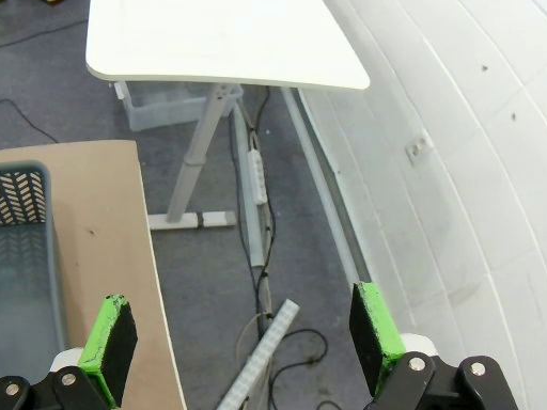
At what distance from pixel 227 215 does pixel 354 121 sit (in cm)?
67.3

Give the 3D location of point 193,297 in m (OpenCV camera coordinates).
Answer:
(-0.287, 0.335, 1.361)

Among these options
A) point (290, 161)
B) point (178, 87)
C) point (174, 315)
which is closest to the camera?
point (174, 315)

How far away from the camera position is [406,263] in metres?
1.417

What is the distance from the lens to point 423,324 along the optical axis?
1.342 meters

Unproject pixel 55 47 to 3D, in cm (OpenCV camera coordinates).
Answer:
(-110.3, -81.7, 165.0)

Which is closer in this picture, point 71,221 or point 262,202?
point 71,221

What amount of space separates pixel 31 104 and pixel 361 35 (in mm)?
1466

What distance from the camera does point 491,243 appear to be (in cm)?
106.2

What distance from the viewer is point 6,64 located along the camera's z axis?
149.6 cm

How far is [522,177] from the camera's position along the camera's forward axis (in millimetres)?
945

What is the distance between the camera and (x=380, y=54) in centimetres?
142.2

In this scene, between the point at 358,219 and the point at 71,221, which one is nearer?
the point at 71,221

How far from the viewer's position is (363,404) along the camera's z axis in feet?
4.515

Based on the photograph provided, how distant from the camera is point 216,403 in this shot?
3.952 feet

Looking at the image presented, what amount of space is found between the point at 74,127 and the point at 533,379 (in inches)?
76.13

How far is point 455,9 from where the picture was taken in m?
1.061

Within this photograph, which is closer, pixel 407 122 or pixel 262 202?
pixel 407 122

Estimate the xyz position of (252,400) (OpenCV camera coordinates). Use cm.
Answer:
(-6.7, 69.2, 125.2)

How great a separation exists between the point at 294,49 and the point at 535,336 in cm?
102.1

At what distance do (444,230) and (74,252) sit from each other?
45.56 inches

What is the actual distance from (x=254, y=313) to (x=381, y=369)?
1.369 m

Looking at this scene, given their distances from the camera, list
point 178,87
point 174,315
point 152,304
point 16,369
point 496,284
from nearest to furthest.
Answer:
1. point 16,369
2. point 152,304
3. point 496,284
4. point 174,315
5. point 178,87
